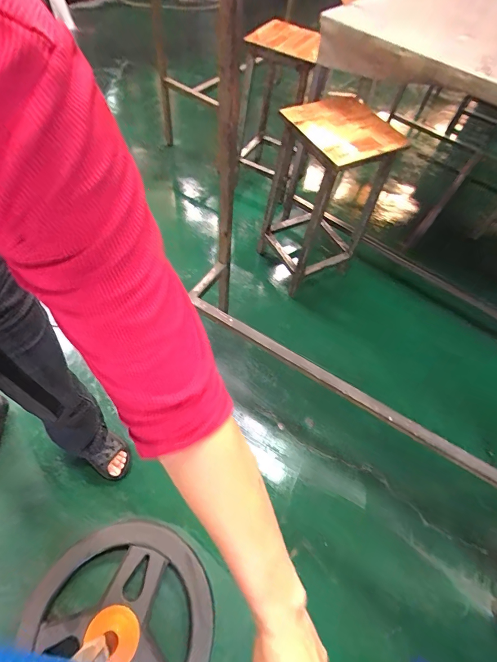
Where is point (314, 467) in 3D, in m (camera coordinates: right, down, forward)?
(0.217, 0.449, 1.090)

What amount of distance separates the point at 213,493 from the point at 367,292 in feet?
4.428

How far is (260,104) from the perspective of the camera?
152.4 centimetres

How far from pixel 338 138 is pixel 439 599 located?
141.3cm

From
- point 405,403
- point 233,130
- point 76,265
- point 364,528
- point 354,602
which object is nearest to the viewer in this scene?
point 76,265

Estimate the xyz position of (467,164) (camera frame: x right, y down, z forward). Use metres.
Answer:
(1.239, -0.943, 1.880)

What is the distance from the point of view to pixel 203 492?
28.0cm

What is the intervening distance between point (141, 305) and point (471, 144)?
2.865m

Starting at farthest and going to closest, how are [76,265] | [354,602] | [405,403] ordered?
[405,403]
[354,602]
[76,265]

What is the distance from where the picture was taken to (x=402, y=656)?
0.832m

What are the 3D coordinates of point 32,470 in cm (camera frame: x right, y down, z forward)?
(-65.3, 42.3, 100.7)

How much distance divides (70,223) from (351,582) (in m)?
1.139

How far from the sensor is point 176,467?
0.933ft

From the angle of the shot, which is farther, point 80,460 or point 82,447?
point 80,460

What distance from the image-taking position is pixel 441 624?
2.911 ft

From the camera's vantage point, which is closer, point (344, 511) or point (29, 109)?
point (29, 109)

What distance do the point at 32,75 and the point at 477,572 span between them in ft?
4.451

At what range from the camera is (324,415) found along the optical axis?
3.751 ft

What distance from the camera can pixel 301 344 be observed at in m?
1.487

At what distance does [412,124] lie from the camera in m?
2.014

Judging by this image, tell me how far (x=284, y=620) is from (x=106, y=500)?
0.863 m

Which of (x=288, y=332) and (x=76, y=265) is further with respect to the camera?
(x=288, y=332)

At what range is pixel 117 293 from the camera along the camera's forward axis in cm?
18.4
